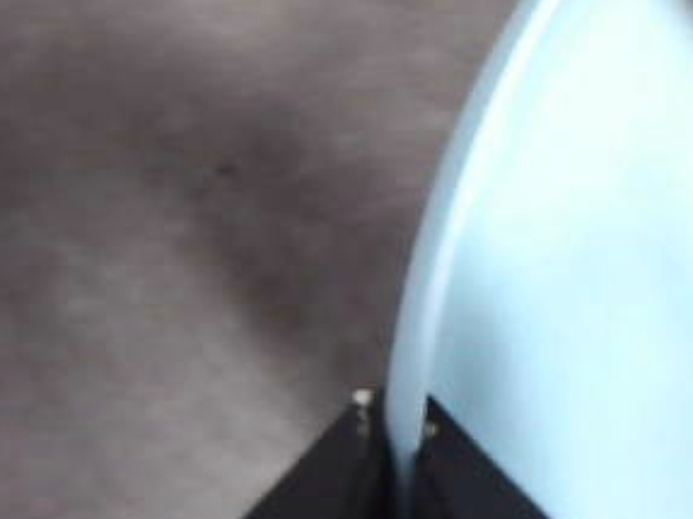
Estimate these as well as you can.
The range from the camera to the spot at pixel (629,39) is 0.152 m.
Between the spot at pixel (373,418) and the spot at pixel (380,322), the greater distance from the camera belongs to the spot at pixel (380,322).
Between the spot at pixel (530,13) and the spot at pixel (162,235), the more distant from the lens is the spot at pixel (162,235).
The segment joining the spot at pixel (162,235) and the spot at pixel (629,39) has a length of 0.173 m.
The spot at pixel (356,346) has a depth from the camera of 0.298 m.
